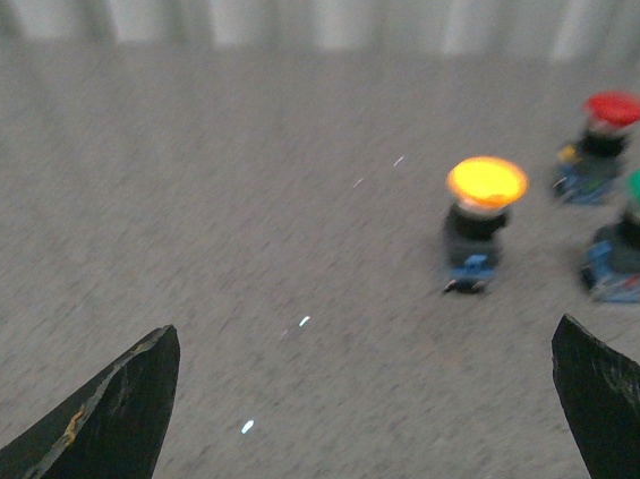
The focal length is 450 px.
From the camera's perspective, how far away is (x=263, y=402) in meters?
0.23

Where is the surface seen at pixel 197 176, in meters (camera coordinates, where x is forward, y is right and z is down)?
(0.409, -0.111, -0.057)

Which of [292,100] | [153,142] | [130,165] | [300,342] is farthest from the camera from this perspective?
[292,100]

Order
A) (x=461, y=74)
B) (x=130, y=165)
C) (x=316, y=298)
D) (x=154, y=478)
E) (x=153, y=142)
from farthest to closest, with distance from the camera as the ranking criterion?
(x=461, y=74) > (x=153, y=142) > (x=130, y=165) > (x=316, y=298) > (x=154, y=478)

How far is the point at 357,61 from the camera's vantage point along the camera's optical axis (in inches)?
25.39

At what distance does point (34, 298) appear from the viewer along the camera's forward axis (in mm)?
292

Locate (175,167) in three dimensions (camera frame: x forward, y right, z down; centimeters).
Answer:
(42.2, -13.6, -6.8)

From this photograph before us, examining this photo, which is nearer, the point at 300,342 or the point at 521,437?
the point at 521,437

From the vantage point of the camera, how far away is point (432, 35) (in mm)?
604

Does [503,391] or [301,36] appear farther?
[301,36]

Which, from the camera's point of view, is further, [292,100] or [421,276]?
[292,100]

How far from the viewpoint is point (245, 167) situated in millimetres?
420

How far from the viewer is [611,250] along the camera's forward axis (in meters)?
0.26

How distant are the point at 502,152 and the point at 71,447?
1.437ft

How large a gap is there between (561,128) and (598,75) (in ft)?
0.65

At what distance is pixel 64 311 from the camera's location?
0.28m

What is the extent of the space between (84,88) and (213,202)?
34.5 centimetres

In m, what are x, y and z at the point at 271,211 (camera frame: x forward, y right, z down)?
(0.364, -0.039, -0.023)

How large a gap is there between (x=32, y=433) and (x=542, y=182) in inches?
15.94

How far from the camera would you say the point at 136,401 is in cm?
7.9

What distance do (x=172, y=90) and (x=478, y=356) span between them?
19.67 inches

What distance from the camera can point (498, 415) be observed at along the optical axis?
0.22m
